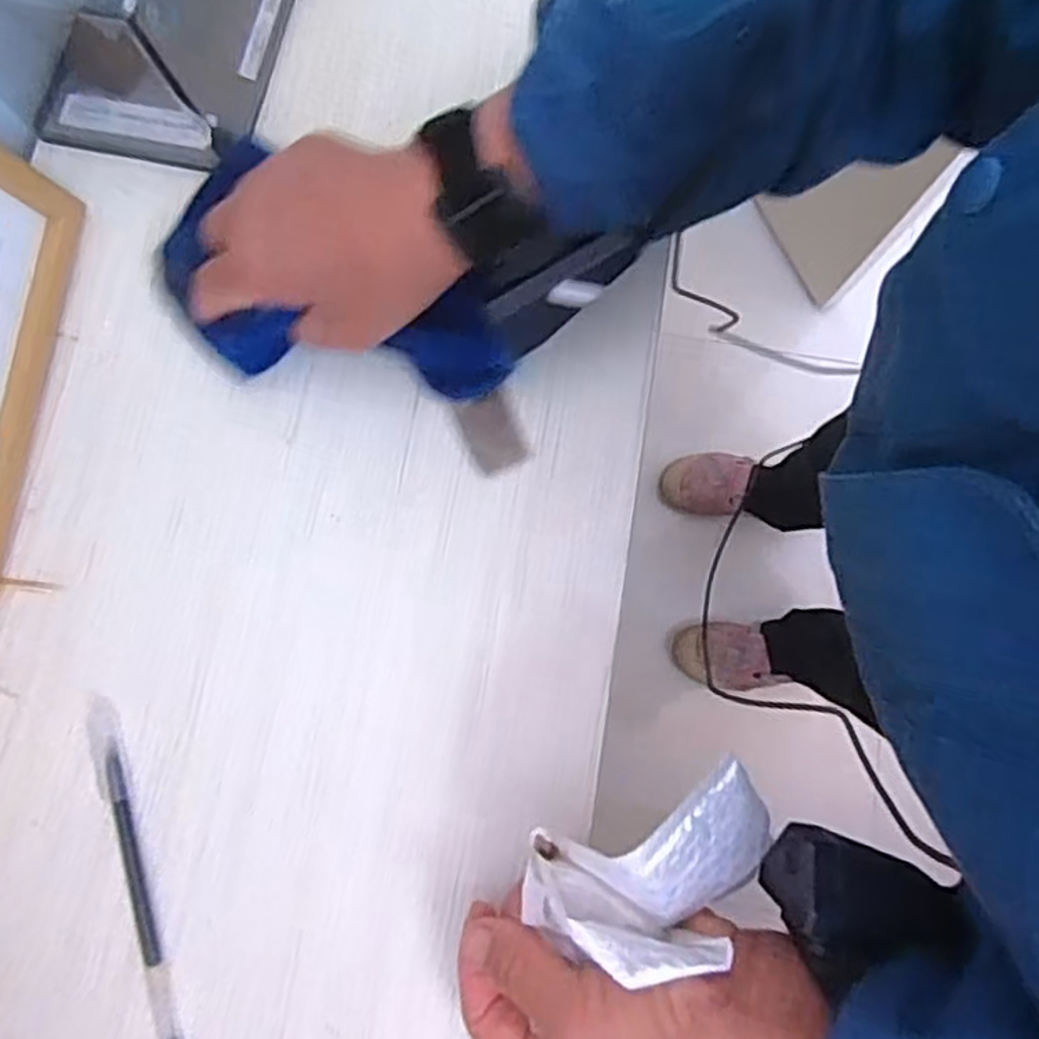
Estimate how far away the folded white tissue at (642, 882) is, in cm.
30.1
